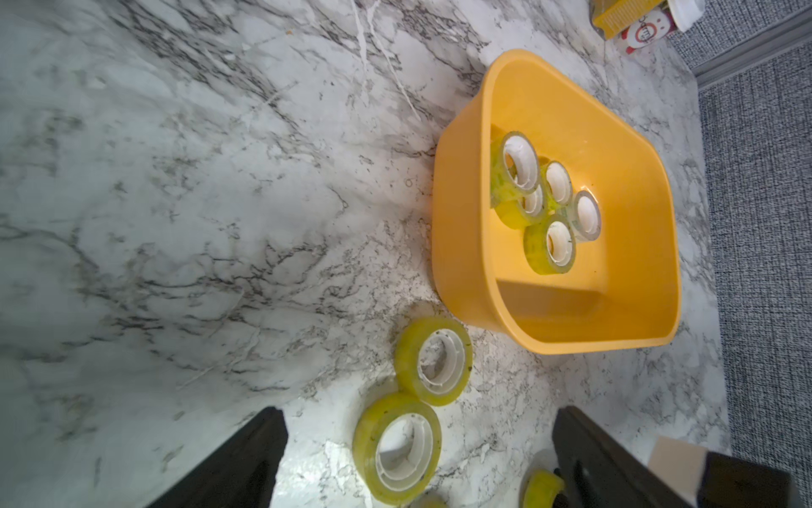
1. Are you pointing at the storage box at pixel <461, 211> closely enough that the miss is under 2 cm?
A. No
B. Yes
A. No
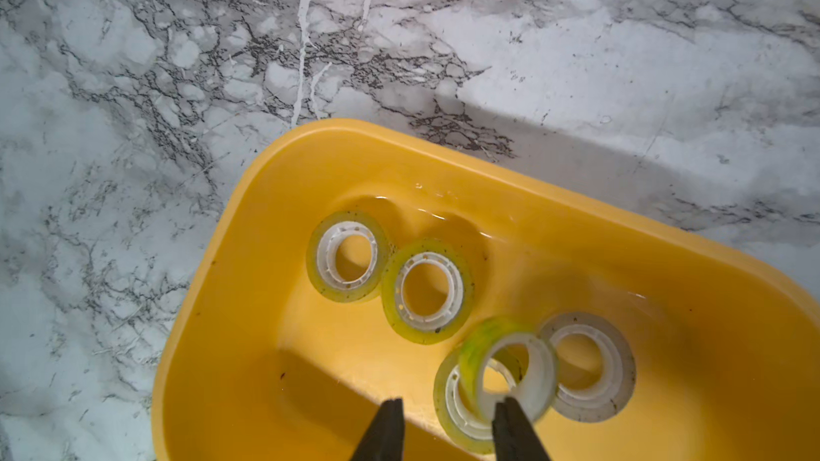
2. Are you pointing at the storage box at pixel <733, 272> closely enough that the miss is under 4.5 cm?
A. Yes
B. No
B. No
